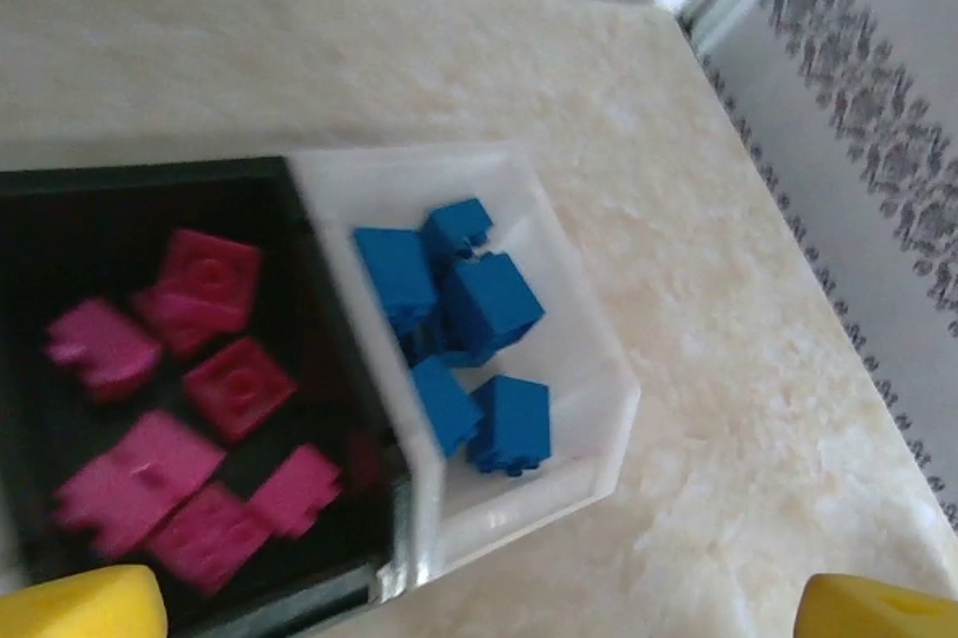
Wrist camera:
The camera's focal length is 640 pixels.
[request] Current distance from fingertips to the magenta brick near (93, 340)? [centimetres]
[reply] Estimated at 21.2 centimetres.
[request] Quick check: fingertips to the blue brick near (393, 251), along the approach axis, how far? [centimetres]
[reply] 21.2 centimetres or so.
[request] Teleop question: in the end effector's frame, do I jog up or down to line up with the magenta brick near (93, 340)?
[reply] Move down.
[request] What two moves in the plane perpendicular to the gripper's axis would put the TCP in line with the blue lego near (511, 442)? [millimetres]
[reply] Shift 16 millimetres right and 94 millimetres down.
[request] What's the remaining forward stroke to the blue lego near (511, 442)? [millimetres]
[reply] Approximately 192 millimetres.
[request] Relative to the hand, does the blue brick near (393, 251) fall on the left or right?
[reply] Left, I think.
